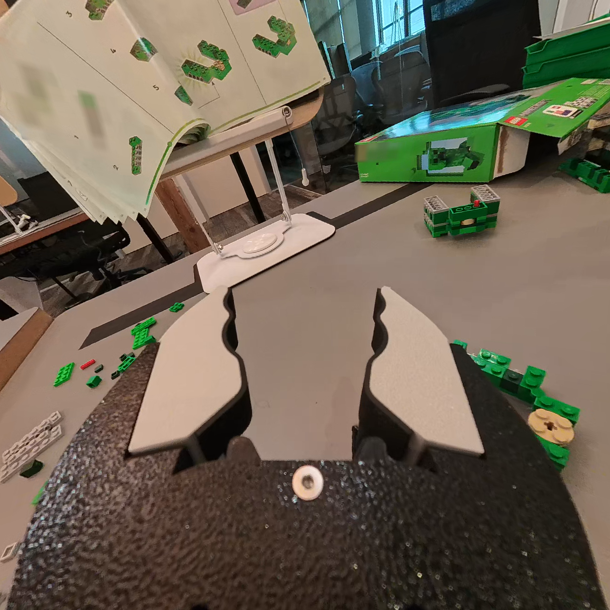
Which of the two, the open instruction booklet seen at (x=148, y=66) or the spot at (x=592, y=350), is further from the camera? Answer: The open instruction booklet seen at (x=148, y=66).
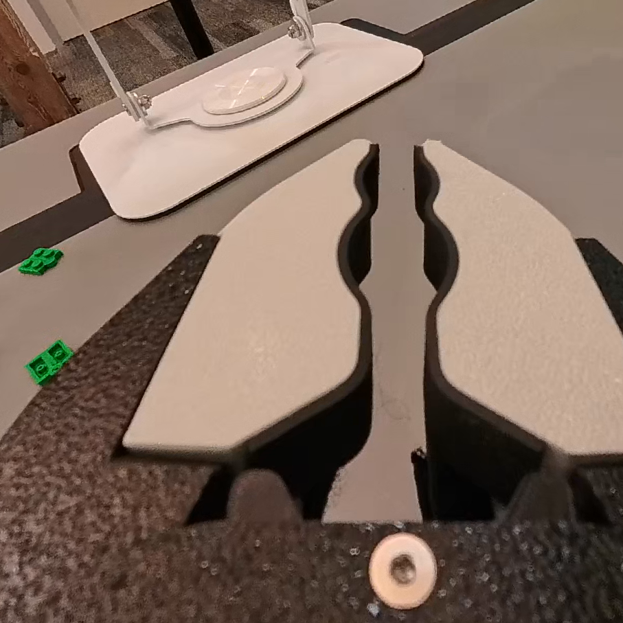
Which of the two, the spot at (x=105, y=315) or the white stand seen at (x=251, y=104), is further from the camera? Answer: The white stand seen at (x=251, y=104).
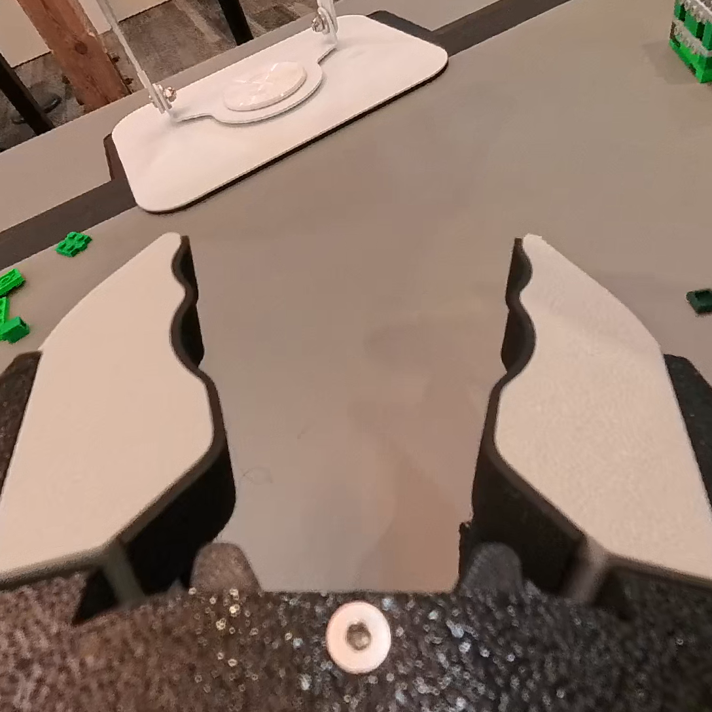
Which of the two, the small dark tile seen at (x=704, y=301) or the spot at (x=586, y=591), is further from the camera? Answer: The small dark tile seen at (x=704, y=301).
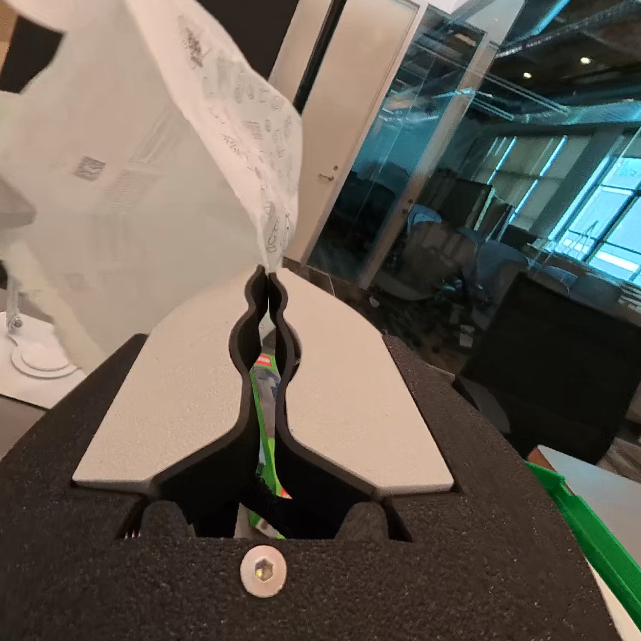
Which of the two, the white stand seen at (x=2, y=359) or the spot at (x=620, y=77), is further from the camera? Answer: The spot at (x=620, y=77).
